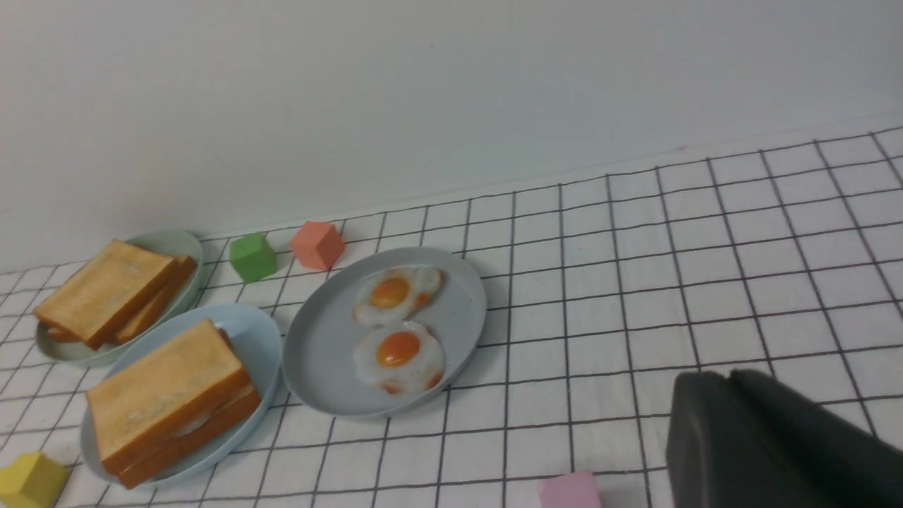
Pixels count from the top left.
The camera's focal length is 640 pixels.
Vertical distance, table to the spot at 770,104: 37 millimeters.
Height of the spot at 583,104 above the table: 76 millimeters.
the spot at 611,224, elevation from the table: 0 millimeters.
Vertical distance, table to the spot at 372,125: 98 millimeters.
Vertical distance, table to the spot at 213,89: 170 millimeters.
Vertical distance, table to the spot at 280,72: 173 millimeters.
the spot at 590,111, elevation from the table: 67 millimeters.
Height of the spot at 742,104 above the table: 43 millimeters.
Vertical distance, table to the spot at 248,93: 159 millimeters.
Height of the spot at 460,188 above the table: 0 millimeters.
